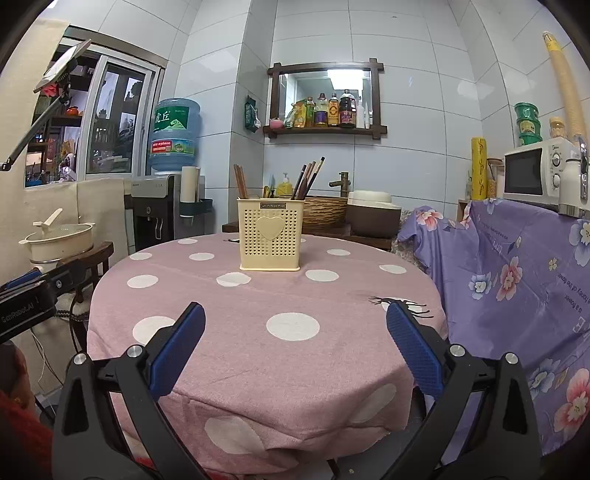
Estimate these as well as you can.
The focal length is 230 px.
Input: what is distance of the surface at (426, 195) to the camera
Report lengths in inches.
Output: 47.2 inches
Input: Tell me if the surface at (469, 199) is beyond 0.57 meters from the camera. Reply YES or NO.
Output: YES
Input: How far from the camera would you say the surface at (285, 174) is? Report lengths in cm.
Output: 137.0 centimeters
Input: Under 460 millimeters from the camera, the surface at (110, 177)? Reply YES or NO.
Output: NO
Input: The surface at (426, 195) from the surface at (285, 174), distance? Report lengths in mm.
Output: 888 millimeters
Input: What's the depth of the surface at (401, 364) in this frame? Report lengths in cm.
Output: 20.6 centimeters
